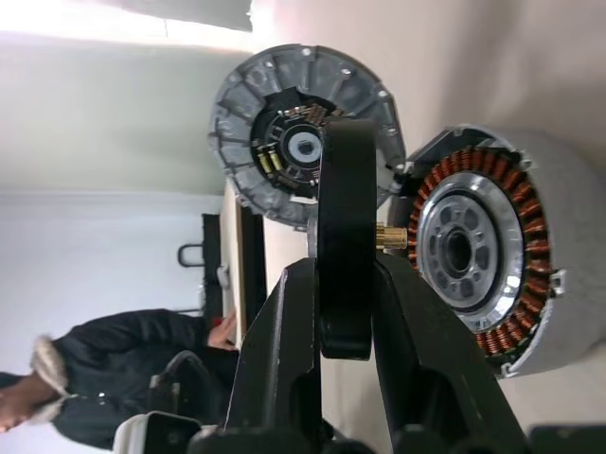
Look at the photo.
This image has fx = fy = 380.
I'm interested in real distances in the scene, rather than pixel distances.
Straight-line distance, the spot at 341,192 to the spot at 227,150: 102 millimeters.
The estimated depth of the spot at 490,270 from the camera is 129 millimeters.
Between the spot at 468,101 and the spot at 539,156, the greater distance from the camera belongs to the spot at 468,101.
